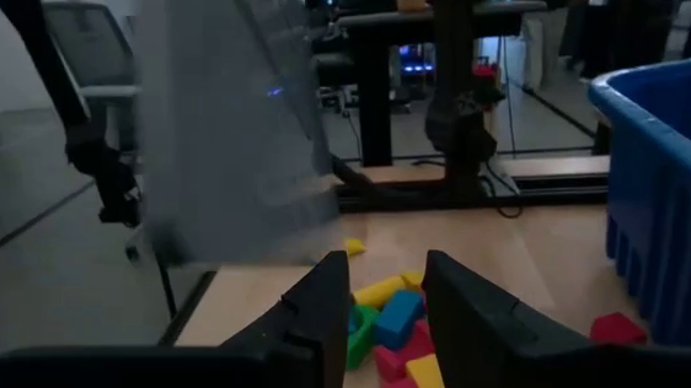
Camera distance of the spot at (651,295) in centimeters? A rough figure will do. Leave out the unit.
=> 36
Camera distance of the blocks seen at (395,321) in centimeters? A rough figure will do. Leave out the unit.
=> 39
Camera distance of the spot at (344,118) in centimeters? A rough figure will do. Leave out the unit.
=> 366
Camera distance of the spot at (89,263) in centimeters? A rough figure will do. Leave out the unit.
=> 188
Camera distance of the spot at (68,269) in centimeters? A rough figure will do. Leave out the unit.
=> 185
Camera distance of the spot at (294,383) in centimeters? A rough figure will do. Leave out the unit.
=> 5
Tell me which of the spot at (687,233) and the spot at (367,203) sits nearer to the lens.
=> spot at (687,233)
